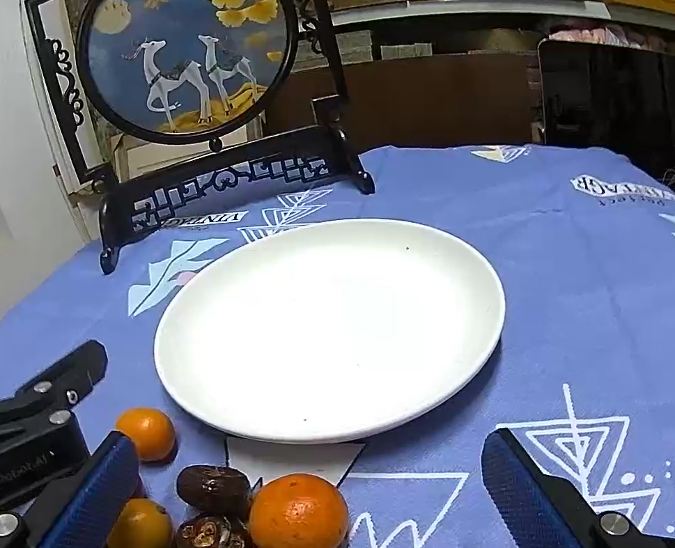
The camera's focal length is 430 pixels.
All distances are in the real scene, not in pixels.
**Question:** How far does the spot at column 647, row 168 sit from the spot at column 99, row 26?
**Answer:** 130.9 cm

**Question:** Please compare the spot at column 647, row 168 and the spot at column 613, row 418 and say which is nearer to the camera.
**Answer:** the spot at column 613, row 418

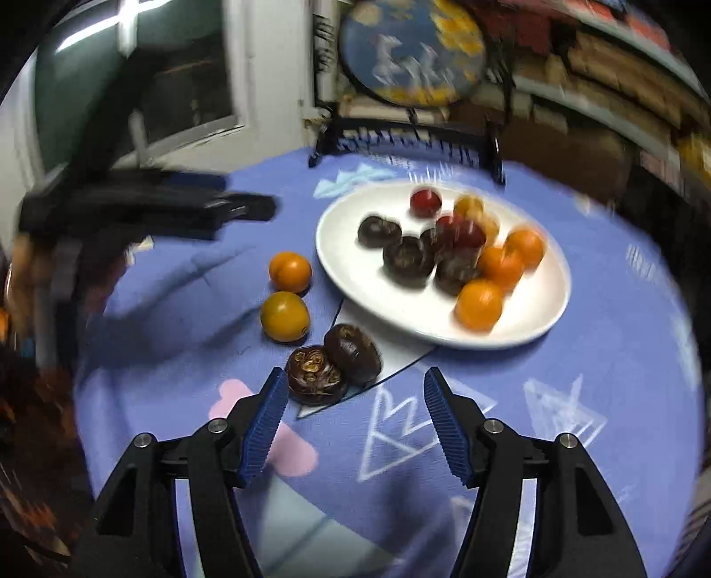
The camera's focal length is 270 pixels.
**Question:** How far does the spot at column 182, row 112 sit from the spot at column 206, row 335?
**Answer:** 135.5 cm

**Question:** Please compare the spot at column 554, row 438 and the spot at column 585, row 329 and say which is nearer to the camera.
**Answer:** the spot at column 554, row 438

